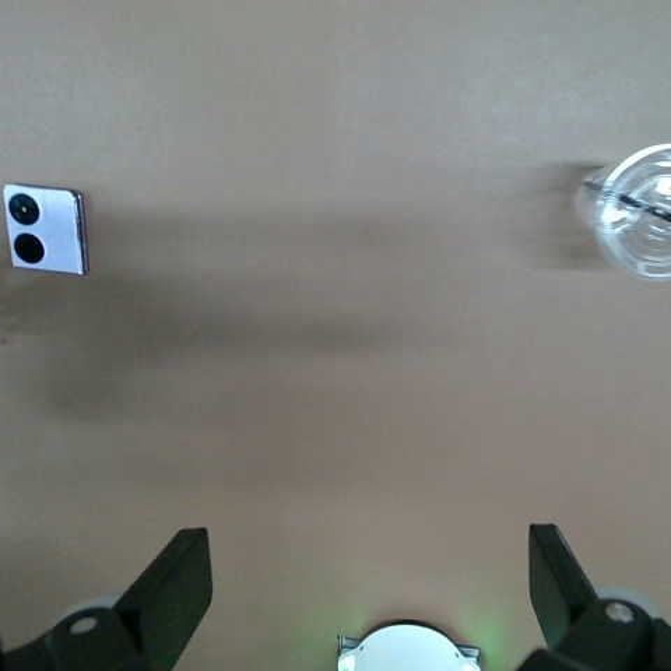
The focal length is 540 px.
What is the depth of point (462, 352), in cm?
57.8
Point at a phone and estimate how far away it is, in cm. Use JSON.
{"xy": [46, 231], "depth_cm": 54.5}
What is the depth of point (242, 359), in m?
0.596
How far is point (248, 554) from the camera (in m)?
0.681
